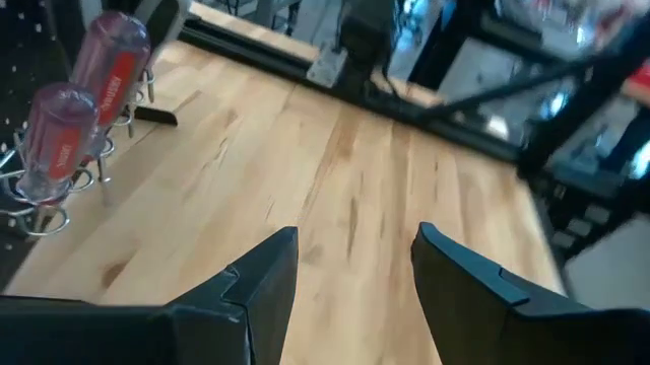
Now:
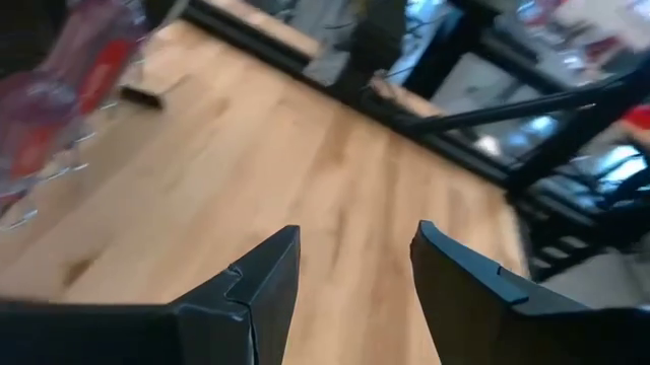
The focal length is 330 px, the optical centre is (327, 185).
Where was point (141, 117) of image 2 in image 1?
[157, 133]
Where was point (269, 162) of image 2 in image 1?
[279, 163]
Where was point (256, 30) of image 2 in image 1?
[257, 43]
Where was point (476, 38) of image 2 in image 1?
[475, 24]
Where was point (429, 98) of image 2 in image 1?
[435, 89]
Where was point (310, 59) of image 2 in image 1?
[310, 63]
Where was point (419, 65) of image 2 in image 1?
[421, 58]
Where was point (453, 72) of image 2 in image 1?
[456, 61]
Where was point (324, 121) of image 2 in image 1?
[330, 120]
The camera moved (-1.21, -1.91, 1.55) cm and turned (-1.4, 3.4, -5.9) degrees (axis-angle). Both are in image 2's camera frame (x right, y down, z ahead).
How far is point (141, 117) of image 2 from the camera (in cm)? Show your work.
Same point in image 1: (157, 133)
Lens distortion: small
Corrected for the turn = (157, 133) rotated by (1.4, -3.4, 5.9) degrees = (138, 104)
Parallax in y = 104 − 117 = -13 px
Pixels from centre = 104 − 185 = -81 px
Depth = (focal length × move down − pixels from centre × move ahead) / parallax = (330 × (-1.91) − (-81) × 1.55) / (-13) = (-630.3 − (-125.55)) / (-13) = -504.75 / (-13) = 38.8 cm
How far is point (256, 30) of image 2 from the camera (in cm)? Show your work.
Same point in image 1: (257, 43)
Lens distortion: small
Corrected for the turn = (257, 43) rotated by (1.4, -3.4, 5.9) degrees = (251, 24)
Parallax in y = 24 − 30 = -6 px, too small to triangulate
Depth by eye ≈ 60.8 cm
